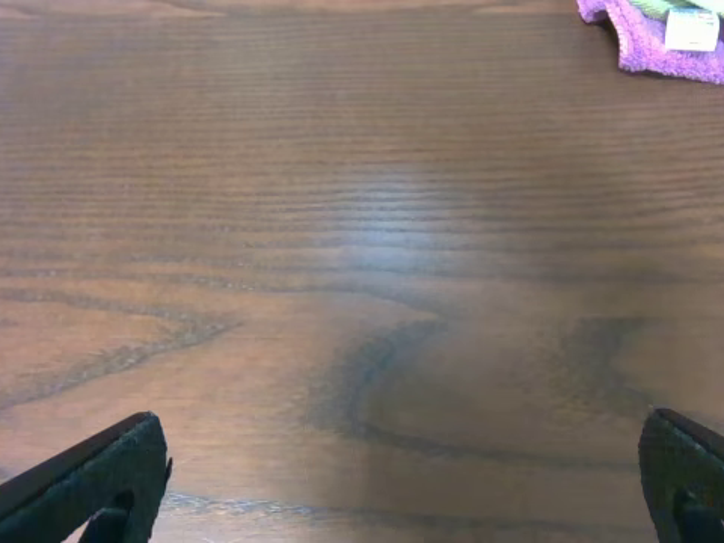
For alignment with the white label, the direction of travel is right.
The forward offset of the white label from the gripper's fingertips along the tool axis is 182mm.
